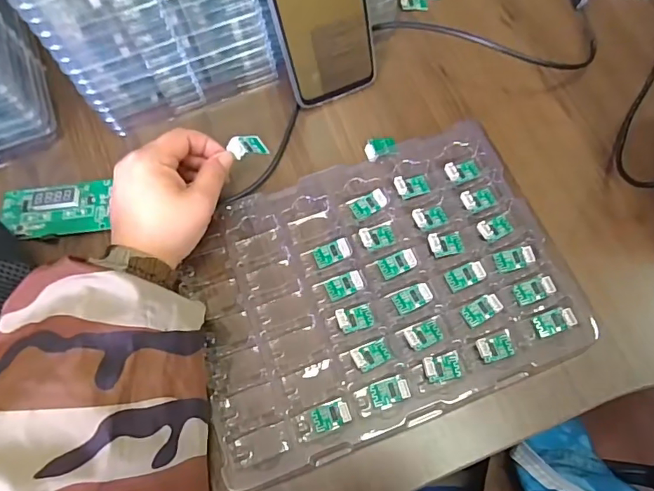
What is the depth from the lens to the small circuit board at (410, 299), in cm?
36.9
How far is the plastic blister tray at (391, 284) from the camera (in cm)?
36.4
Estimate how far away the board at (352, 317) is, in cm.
36.0
